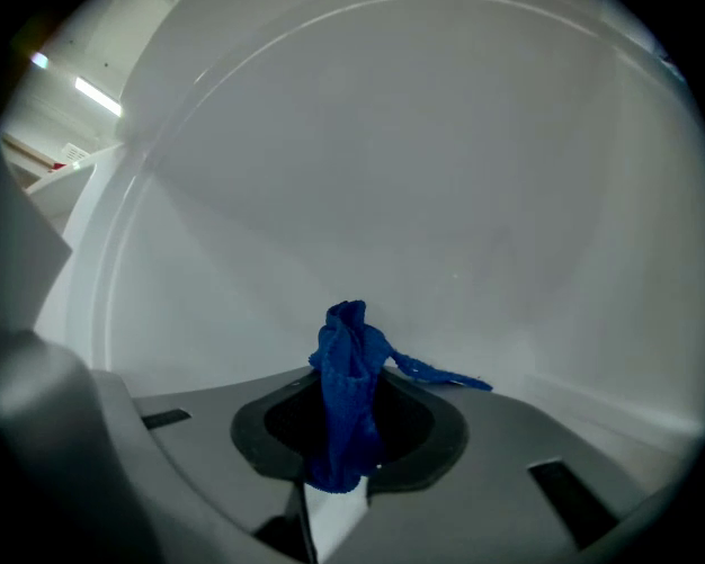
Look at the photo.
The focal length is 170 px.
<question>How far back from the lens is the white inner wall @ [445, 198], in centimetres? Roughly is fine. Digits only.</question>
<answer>14</answer>
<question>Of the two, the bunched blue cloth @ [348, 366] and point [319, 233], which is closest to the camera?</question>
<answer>bunched blue cloth @ [348, 366]</answer>
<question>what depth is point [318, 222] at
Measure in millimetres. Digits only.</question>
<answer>177</answer>
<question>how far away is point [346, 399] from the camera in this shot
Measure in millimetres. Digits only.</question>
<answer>76</answer>
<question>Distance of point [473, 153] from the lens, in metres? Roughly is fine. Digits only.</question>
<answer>0.13</answer>
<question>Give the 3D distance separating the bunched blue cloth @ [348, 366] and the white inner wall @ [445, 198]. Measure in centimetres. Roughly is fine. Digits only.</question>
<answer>16</answer>
